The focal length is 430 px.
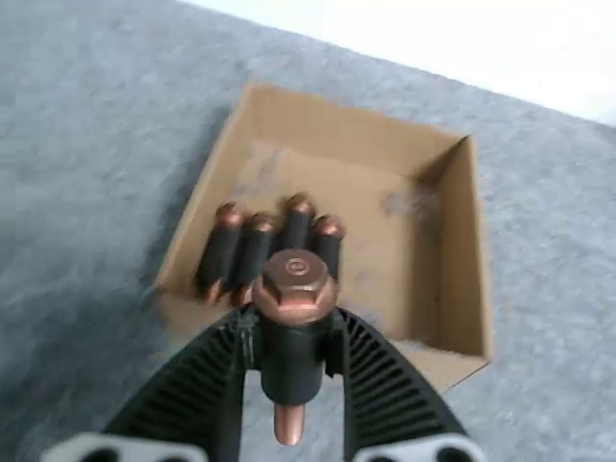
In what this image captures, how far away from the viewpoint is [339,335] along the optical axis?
11.4 centimetres

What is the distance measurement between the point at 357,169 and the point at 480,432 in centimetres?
19.0

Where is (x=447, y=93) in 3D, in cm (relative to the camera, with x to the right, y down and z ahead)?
(12.6, -13.6, 43.0)

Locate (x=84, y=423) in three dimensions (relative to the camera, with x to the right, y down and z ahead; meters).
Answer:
(-0.105, 0.085, 0.193)

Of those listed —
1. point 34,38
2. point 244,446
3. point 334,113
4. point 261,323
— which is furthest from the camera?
point 34,38

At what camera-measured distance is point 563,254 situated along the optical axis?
32.8 cm

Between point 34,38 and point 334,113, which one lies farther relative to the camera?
point 34,38

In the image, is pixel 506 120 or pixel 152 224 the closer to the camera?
pixel 152 224

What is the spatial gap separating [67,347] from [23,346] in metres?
0.020

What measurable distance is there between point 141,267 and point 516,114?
37.9cm

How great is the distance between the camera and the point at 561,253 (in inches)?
12.90

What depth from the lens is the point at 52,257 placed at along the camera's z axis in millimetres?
238

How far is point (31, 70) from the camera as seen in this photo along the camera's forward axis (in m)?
0.327

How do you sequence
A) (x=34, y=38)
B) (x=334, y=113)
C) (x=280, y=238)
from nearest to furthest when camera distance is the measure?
1. (x=280, y=238)
2. (x=334, y=113)
3. (x=34, y=38)

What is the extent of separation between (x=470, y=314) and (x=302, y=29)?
33.3cm

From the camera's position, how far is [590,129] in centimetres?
45.1

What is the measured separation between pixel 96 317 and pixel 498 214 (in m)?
0.283

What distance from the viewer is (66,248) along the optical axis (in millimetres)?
243

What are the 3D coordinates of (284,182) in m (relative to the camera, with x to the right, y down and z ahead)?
(-0.025, -0.035, 0.305)

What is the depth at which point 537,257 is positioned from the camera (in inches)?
12.55

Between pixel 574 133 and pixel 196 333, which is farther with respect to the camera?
pixel 574 133

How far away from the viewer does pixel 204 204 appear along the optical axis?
0.228 metres

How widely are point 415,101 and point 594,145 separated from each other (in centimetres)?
18.8
